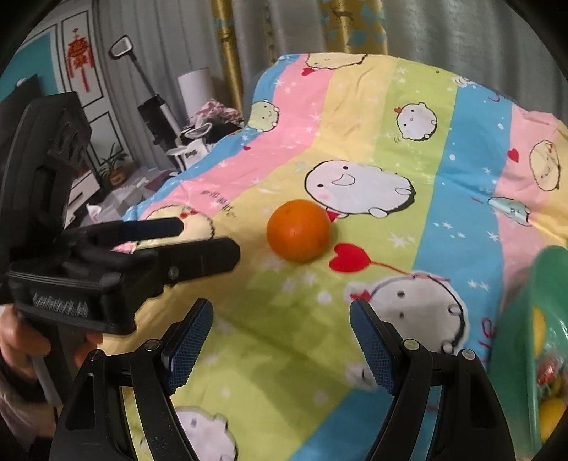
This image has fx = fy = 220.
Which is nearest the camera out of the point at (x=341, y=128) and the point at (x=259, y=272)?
point at (x=259, y=272)
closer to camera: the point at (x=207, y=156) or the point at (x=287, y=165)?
point at (x=287, y=165)
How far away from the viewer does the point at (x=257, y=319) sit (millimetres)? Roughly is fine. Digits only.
182
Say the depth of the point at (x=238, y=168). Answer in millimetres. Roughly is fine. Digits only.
382
